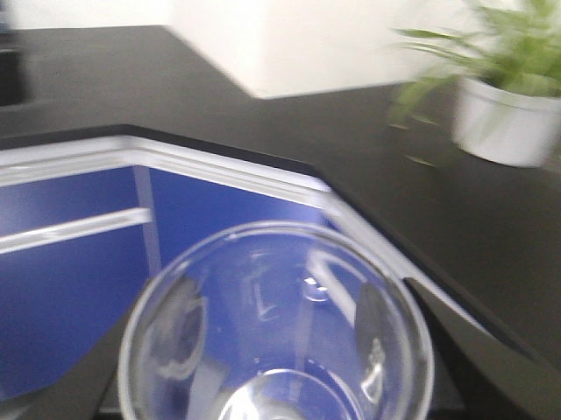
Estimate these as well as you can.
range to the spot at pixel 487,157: 84cm
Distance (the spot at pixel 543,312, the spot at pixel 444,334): 51cm
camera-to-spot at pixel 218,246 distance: 12cm
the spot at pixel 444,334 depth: 10cm
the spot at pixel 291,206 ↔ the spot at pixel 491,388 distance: 74cm
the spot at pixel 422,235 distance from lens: 63cm
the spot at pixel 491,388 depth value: 7cm
